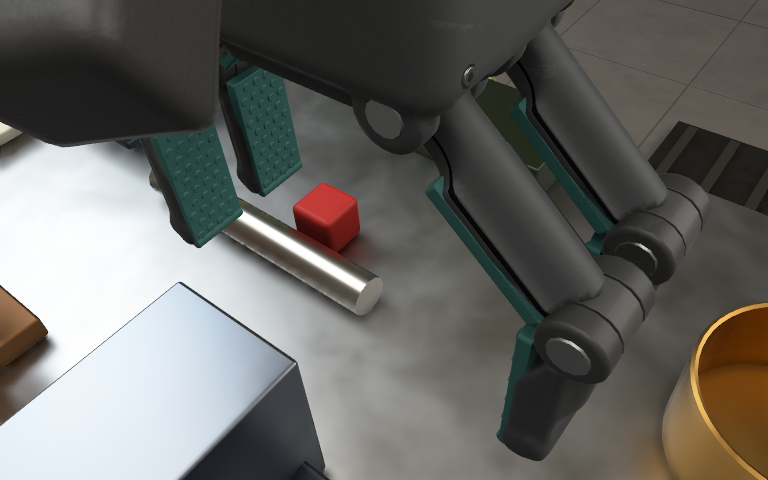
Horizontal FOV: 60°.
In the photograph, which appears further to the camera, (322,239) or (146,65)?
(322,239)

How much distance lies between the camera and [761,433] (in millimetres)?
313

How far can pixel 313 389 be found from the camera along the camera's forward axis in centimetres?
34.7

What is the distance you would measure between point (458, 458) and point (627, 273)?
21.1 cm

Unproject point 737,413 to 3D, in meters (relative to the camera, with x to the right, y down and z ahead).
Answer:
(0.169, 0.083, 0.320)

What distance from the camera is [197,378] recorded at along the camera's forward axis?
249 mm

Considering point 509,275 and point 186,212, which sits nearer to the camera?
point 509,275

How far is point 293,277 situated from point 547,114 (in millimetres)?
282

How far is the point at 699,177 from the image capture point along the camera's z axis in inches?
66.26

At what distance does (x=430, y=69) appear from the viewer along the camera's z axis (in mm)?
104

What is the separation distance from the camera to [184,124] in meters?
0.076

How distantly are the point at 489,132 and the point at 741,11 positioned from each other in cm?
257.9

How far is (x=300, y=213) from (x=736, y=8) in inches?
94.53

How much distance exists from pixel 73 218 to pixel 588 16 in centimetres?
221.1

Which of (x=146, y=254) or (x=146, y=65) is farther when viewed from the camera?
(x=146, y=254)

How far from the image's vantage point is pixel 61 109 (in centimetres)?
7.1

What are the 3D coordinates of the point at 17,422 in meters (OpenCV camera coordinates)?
(-0.131, 0.065, 0.241)

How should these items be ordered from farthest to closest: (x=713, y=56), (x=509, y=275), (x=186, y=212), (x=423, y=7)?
(x=713, y=56), (x=186, y=212), (x=509, y=275), (x=423, y=7)

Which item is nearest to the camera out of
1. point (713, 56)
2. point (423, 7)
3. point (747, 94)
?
point (423, 7)

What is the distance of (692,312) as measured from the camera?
1.201 feet

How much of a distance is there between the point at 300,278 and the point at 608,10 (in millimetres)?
2270

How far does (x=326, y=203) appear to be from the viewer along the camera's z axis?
399 mm

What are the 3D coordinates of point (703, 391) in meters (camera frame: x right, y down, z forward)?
(0.157, 0.074, 0.329)
